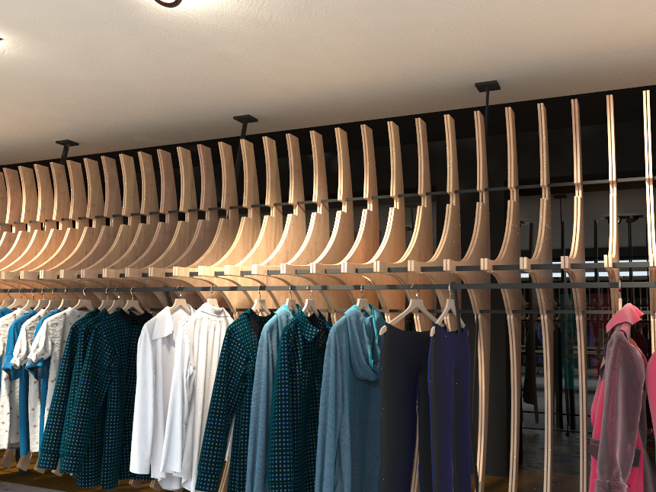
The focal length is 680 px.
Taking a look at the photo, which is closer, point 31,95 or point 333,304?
point 333,304

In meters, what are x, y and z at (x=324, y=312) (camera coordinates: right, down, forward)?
(-0.03, 0.45, 4.54)

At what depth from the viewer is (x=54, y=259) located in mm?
5255

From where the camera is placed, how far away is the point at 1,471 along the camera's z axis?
5.51 meters

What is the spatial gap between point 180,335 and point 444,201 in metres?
3.13

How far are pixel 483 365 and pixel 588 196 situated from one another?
269cm

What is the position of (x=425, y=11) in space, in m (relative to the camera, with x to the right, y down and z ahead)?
(0.48, -1.16, 3.37)

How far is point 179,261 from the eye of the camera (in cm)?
462

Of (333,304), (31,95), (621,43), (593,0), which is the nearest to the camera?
(593,0)

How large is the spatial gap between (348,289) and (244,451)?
3.38ft

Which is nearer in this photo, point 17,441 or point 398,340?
point 398,340

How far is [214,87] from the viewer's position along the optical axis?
4498mm

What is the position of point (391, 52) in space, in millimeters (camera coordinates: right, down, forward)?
(361, -1106, 3868)

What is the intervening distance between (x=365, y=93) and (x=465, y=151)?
180 cm

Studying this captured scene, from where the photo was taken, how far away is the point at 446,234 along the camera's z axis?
3981 millimetres

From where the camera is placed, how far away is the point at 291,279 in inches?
163

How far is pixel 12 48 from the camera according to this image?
3.89 m

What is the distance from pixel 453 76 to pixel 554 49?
0.65 meters

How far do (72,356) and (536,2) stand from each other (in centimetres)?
326

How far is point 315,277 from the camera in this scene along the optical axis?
13.2ft

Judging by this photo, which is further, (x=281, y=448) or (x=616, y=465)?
(x=281, y=448)

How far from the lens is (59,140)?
19.2 ft

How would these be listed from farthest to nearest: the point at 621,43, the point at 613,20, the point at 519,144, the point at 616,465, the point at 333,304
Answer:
1. the point at 519,144
2. the point at 333,304
3. the point at 621,43
4. the point at 613,20
5. the point at 616,465
